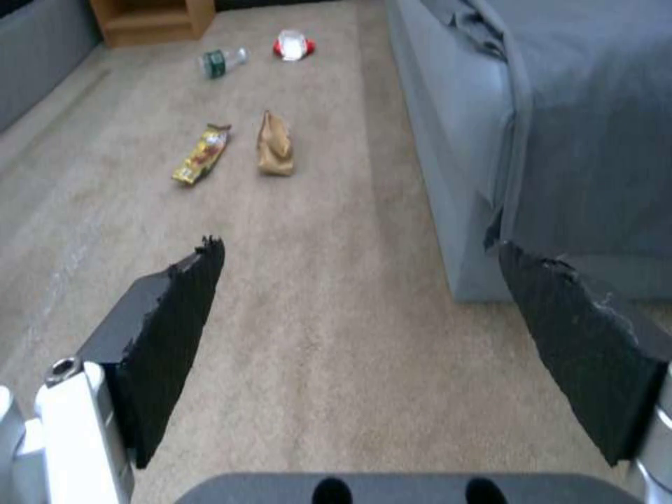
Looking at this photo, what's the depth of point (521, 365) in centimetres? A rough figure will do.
49 centimeters
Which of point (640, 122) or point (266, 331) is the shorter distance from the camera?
Point (640, 122)
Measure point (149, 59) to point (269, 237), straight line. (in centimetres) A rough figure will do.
106 centimeters
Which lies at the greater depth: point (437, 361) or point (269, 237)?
Point (269, 237)
